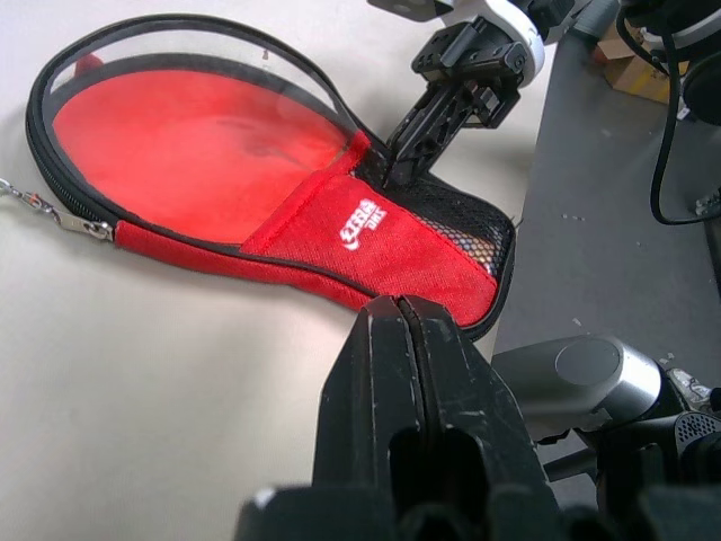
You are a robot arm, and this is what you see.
measured depth of the spot at [19, 211] ... 8.9 inches
the spot at [420, 459] to the case located at [372, 219] dist ... 7.7 inches
nearest to cam (the spot at [305, 333]|the spot at [420, 459]) ... the spot at [420, 459]
the case located at [372, 219] depth from viewpoint ... 9.8 inches
foreground pick, the spot at [475, 416] vs the spot at [227, 91] ... the spot at [475, 416]
the spot at [633, 21] depth from viewpoint ... 11.6 inches
